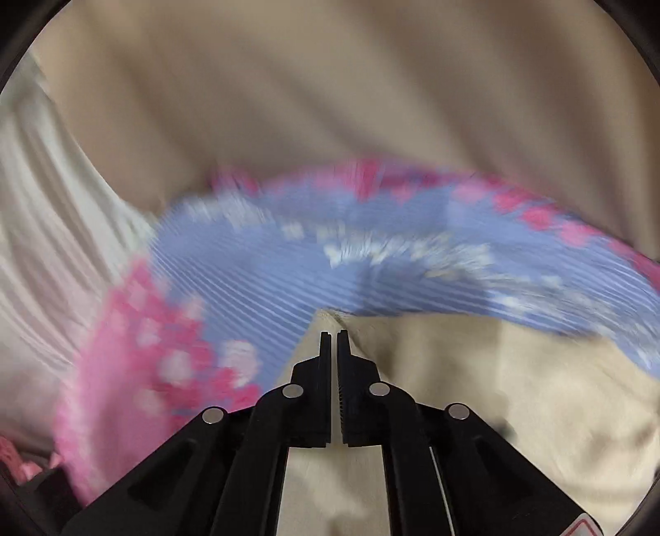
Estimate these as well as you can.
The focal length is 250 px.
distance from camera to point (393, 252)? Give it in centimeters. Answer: Approx. 22.3 centimeters.
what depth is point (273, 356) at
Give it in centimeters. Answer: Approx. 21.2 centimeters.
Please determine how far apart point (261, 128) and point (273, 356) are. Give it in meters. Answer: Approx. 0.302 meters.
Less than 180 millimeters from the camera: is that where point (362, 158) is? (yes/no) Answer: No.
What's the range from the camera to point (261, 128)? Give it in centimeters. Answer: Approx. 30.8 centimeters.
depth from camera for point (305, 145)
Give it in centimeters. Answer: Approx. 31.9 centimeters.
